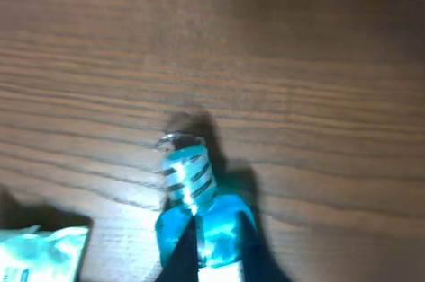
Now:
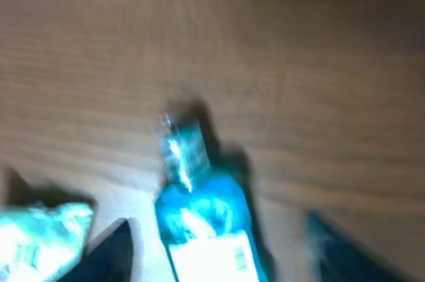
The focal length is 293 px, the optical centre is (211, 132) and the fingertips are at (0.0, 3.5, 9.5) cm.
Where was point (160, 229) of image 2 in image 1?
[161, 251]
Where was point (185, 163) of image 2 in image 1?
[188, 182]
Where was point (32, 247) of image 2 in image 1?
[21, 269]
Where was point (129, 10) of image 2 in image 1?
[127, 15]
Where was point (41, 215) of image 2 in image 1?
[32, 235]
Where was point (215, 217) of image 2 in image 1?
[221, 242]
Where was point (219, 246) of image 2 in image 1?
[225, 274]
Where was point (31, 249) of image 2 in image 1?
[20, 272]
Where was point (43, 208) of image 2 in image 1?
[34, 227]
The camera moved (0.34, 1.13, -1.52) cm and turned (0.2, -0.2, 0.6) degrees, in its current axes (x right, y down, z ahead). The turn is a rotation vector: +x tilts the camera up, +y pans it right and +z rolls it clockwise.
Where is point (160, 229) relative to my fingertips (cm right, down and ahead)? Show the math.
Same point in image 1: (161, 251)
Lens distortion: small
With the camera's turn undone = (161, 251) rotated by (-0.2, 0.2, -0.6) degrees = (163, 253)
Disparity in y = 253 − 229 = 24 px
Pixels from centre = 253 − 132 = 121 px
Depth = (focal length × move down − pixels from centre × move ahead) ÷ disparity = (293 × 1.13 − 121 × (-1.52)) ÷ 24 = (331.09 − (-183.92)) ÷ 24 = 515.01 ÷ 24 = 21.5 cm
Right of the camera = (x − centre x) × depth ÷ focal length = (160 − 211) × 21.5 ÷ 293 = -3.7 cm
Down from the camera = (y − centre y) × depth ÷ focal length = (229 − 132) × 21.5 ÷ 293 = 7.1 cm
Offset = (right, down, depth) − fingertips = (-3.7, 7.1, 21.5) − (0.0, 3.5, 9.5) = (-3.7, 3.6, 12.0) cm
Would closing now pinch that exact spot? no
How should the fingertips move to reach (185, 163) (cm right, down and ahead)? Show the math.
Same point in image 1: (188, 182)
Lens distortion: small
With the camera's turn undone = (188, 182) rotated by (-0.2, 0.2, -0.6) degrees = (190, 183)
Disparity in y = 183 − 163 = 20 px
Pixels from centre = 183 − 132 = 51 px
Depth = (focal length × move down − pixels from centre × move ahead) ÷ disparity = (293 × 1.13 − 51 × (-1.52)) ÷ 20 = (331.09 − (-77.52)) ÷ 20 = 408.61 ÷ 20 = 20.4 cm
Right of the camera = (x − centre x) × depth ÷ focal length = (185 − 211) × 20.4 ÷ 293 = -1.8 cm
Down from the camera = (y − centre y) × depth ÷ focal length = (163 − 132) × 20.4 ÷ 293 = 2.2 cm
Offset = (right, down, depth) − fingertips = (-1.8, 2.2, 20.4) − (0.0, 3.5, 9.5) = (-1.8, -1.3, 10.9) cm
Would closing now pinch that exact spot? no
